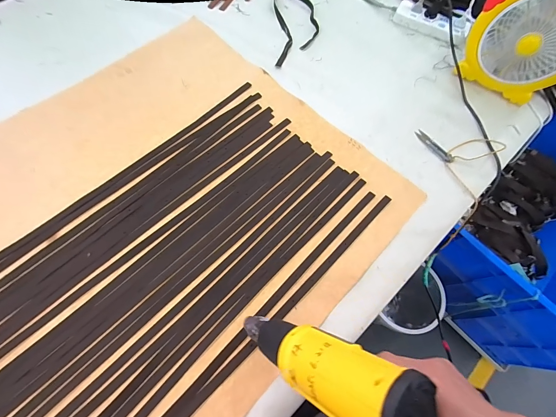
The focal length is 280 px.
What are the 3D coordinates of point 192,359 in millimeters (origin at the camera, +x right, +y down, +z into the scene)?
(-143, 251, 462)

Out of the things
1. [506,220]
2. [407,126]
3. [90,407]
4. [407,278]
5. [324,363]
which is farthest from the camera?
[506,220]

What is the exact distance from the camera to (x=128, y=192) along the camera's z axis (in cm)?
56.8

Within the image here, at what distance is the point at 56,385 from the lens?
1.409 ft

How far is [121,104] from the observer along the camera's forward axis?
0.659 m

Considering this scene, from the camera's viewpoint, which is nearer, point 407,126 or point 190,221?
point 190,221

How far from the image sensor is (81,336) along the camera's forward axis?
1.501 ft

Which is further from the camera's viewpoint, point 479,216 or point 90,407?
point 479,216

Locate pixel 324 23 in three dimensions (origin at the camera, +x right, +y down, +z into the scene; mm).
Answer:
(133, -532, 814)

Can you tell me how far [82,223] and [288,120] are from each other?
1.609 feet

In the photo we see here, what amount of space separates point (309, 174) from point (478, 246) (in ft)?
1.883

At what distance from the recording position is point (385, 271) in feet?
1.763

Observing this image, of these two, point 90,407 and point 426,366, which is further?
point 90,407

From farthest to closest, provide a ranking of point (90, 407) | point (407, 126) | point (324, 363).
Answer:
point (407, 126), point (90, 407), point (324, 363)

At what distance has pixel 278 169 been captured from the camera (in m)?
0.615

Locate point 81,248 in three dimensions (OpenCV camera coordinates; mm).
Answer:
(-366, 75, 509)

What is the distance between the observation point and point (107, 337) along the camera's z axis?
1.518 feet

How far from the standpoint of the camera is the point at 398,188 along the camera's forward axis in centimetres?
61.1

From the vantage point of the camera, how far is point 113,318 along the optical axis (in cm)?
47.5

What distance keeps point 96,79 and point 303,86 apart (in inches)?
20.53

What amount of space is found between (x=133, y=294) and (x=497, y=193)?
1.336m

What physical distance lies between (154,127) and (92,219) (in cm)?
24.1

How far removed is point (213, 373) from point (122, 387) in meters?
0.144
